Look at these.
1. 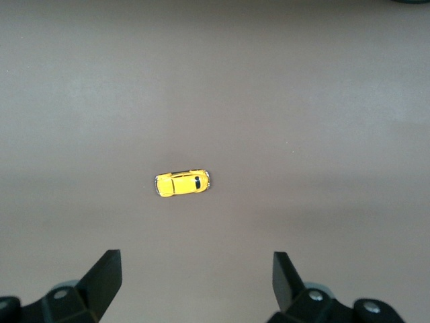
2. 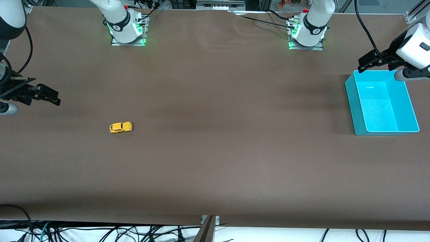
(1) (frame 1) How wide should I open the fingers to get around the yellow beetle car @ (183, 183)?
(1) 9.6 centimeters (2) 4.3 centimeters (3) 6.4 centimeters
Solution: (2)
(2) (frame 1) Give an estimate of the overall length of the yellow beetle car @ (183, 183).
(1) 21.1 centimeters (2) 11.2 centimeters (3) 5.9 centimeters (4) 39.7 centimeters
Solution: (2)
